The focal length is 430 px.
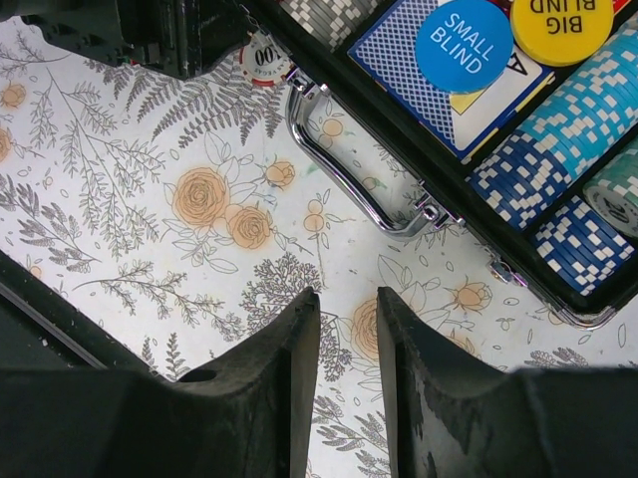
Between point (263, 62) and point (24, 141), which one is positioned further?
point (24, 141)

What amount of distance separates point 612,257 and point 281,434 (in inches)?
7.27

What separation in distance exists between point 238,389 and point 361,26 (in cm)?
23.3

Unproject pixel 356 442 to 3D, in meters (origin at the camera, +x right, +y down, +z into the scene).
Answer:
(0.023, 0.123, 0.256)

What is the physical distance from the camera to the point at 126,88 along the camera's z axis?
0.31 meters

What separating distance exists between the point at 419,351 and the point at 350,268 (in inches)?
6.98

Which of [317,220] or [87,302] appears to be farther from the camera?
[87,302]

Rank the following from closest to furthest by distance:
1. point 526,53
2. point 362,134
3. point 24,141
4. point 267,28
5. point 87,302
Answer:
point 526,53, point 267,28, point 362,134, point 87,302, point 24,141

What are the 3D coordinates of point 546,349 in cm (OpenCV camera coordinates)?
(12.8, 6.2, 23.2)

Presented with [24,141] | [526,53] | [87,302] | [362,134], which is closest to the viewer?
[526,53]

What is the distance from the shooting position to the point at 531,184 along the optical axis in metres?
0.20

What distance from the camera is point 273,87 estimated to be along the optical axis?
0.934ft

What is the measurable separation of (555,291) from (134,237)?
10.36 inches

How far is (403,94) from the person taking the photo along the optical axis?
23.4cm

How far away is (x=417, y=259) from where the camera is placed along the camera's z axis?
25.4 centimetres

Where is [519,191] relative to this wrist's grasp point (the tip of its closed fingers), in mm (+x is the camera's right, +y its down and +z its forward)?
(85, -42, 48)

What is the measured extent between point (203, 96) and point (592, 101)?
0.23 meters

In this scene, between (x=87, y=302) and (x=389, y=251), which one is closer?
(x=389, y=251)

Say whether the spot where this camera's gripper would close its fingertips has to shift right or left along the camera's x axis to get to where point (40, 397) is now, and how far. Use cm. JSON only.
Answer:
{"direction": "left", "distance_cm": 3.1}

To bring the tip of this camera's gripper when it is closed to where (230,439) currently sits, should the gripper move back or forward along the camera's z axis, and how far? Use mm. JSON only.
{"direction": "back", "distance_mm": 98}

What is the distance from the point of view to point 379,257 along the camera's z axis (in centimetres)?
26.0

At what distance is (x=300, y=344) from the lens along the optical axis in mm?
97

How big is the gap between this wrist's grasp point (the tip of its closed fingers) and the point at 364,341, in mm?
119

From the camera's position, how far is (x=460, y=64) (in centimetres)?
22.1

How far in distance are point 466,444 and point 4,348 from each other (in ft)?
1.22

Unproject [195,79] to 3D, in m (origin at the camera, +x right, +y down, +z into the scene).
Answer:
(-0.083, -0.109, 0.300)

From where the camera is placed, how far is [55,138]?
32.6 cm
